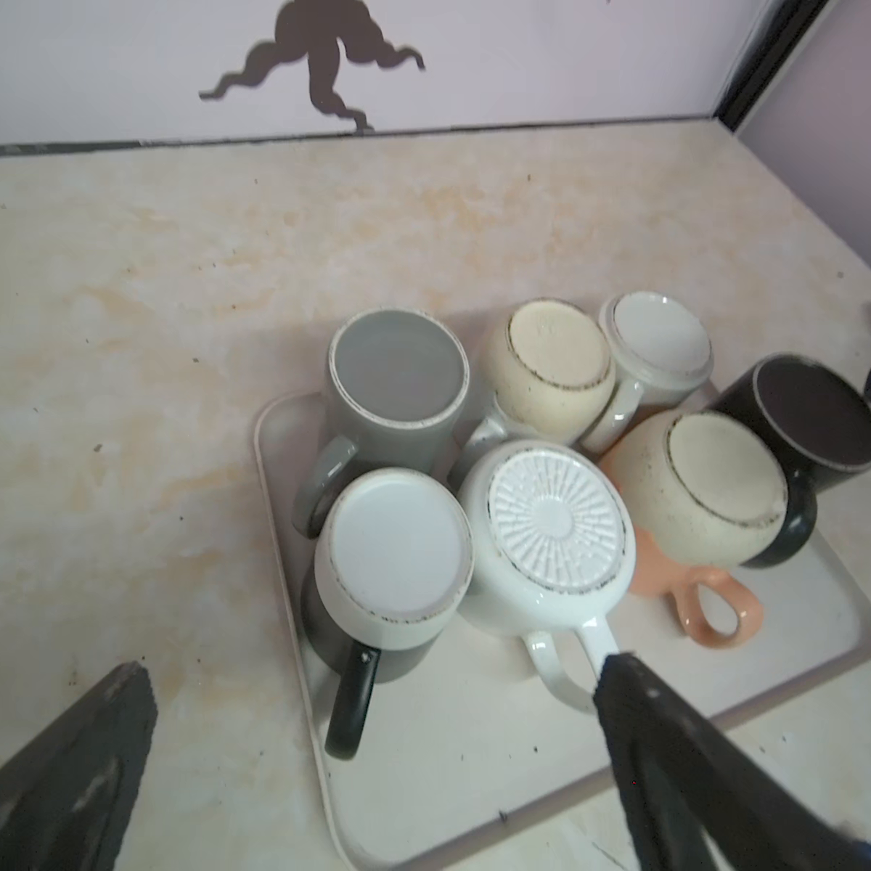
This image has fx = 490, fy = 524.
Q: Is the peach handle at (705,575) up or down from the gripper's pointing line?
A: down
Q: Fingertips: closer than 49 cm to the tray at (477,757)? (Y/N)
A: Y
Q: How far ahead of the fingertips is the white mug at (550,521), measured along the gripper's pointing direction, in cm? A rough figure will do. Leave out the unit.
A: 14
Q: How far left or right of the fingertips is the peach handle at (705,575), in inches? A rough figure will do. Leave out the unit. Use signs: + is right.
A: +8
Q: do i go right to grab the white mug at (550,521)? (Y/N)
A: Y
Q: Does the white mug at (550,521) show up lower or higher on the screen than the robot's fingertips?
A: higher
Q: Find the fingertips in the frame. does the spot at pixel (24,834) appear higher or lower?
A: lower
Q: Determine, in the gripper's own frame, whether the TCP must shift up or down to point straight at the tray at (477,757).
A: down
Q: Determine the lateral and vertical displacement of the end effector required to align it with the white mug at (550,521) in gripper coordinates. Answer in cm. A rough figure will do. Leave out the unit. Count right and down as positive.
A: (+9, +7)
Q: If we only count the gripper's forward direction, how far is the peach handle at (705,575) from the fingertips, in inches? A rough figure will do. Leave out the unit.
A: 6
